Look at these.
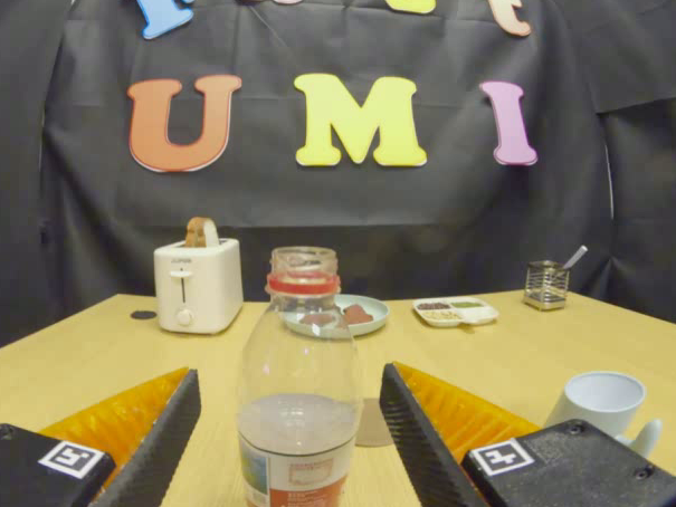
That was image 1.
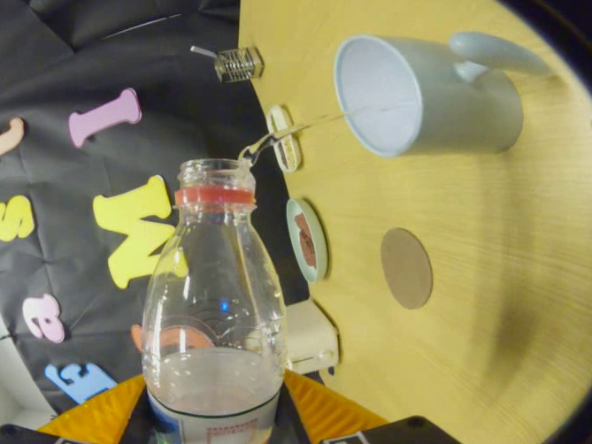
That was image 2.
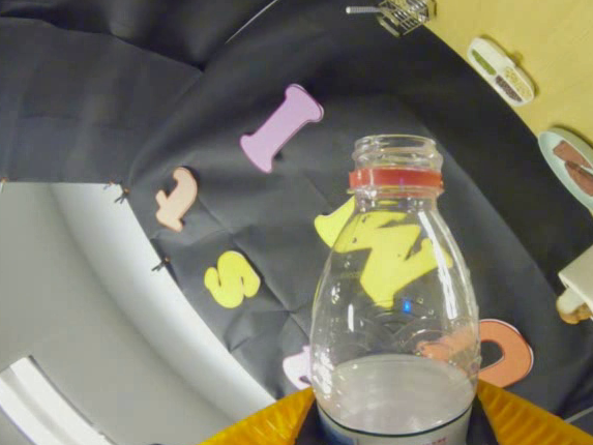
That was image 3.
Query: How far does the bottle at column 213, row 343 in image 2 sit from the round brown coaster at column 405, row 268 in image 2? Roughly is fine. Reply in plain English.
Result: Just about 248 millimetres.
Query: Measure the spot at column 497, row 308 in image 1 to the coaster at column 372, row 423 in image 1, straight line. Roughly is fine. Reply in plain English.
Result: Estimated: 510 millimetres.
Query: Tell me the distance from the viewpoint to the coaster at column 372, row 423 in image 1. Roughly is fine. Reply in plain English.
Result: About 317 millimetres from the camera.
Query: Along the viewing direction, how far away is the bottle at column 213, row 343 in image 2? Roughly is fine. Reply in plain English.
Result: 87 millimetres.
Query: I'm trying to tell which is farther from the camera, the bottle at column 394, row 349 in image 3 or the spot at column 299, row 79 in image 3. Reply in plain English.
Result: The farther one is the spot at column 299, row 79 in image 3.
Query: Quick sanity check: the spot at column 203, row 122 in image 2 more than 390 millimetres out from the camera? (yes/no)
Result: yes
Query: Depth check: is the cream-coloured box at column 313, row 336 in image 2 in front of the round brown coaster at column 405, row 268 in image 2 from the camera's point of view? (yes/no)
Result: no
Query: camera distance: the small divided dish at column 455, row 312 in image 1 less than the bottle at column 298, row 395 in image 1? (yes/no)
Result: no
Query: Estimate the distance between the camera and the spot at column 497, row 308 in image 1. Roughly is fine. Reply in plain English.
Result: The spot at column 497, row 308 in image 1 sits about 723 millimetres away.
